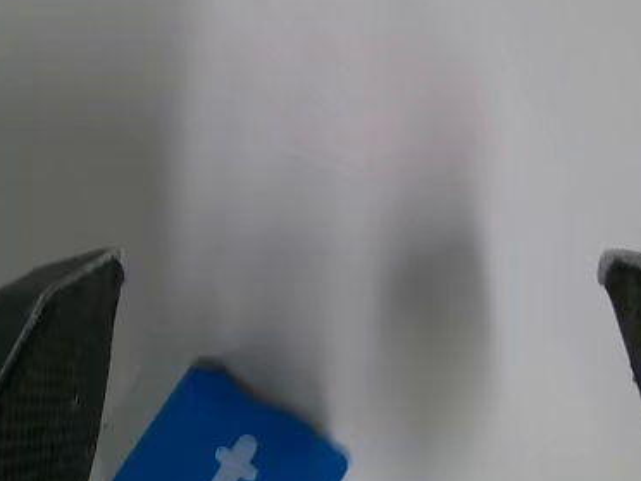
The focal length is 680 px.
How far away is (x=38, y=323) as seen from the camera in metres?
0.069

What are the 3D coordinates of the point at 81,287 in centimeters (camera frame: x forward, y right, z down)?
(8.2, -3.0, 0.6)

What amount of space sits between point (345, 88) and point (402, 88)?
1.3 centimetres

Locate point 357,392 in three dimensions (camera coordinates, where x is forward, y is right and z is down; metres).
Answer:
(0.129, 0.007, 0.028)

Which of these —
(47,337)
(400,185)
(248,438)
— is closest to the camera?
(47,337)

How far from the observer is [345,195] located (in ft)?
0.460

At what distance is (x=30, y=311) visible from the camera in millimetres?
69

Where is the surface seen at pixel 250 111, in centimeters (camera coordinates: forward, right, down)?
(14.1, -1.5, -2.7)

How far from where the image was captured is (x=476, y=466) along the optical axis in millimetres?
130

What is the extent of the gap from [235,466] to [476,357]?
52 millimetres

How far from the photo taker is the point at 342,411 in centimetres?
12.7

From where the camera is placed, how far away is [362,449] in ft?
0.414

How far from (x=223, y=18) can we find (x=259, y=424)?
0.086 meters

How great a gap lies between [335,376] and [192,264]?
0.112 feet

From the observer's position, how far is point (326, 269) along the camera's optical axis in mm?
135

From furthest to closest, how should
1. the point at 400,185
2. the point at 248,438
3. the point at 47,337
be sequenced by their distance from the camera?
the point at 400,185
the point at 248,438
the point at 47,337

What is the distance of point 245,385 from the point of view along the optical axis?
12.5cm

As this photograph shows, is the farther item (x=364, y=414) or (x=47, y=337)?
(x=364, y=414)

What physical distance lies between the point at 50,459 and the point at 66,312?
0.016m

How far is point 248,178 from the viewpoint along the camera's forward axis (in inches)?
5.40

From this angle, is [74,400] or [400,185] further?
[400,185]
